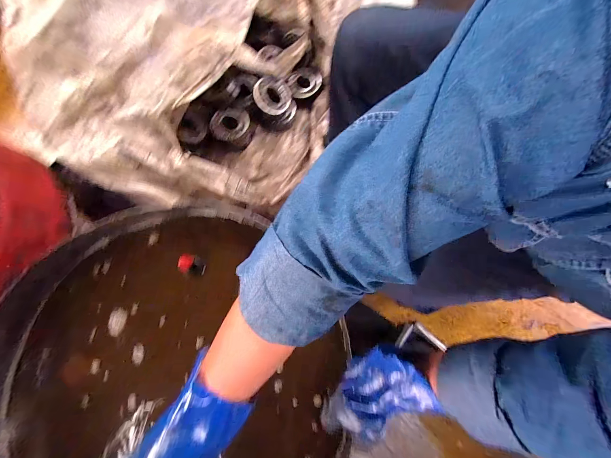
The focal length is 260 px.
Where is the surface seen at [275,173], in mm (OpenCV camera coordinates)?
(-96, -179, 837)

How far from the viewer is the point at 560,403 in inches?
8.37

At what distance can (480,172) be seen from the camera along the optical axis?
12.8 cm

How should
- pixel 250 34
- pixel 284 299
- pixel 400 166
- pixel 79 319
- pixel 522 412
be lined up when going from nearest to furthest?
pixel 400 166
pixel 284 299
pixel 522 412
pixel 79 319
pixel 250 34

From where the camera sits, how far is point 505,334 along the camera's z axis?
0.722 meters

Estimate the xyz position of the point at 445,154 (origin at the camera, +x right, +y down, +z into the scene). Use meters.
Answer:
(0.072, -0.038, 0.133)

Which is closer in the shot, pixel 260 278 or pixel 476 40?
pixel 476 40

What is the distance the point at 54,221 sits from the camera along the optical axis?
55.4 centimetres

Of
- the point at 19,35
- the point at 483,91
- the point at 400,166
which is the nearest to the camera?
the point at 483,91

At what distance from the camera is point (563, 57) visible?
93 millimetres

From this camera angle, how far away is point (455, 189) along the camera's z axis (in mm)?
136

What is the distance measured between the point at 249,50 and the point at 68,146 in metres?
0.499

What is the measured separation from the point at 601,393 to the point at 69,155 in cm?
84.0

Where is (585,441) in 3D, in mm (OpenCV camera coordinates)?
(216, 164, 200)

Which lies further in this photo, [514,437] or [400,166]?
[514,437]

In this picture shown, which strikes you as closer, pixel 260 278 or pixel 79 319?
pixel 260 278

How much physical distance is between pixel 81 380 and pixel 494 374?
0.575m

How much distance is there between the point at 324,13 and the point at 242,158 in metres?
0.457

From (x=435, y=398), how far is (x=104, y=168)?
708 mm

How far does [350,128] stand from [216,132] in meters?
0.668

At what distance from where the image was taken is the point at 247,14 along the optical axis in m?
0.753

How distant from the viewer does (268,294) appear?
0.203 meters

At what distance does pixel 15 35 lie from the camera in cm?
56.2
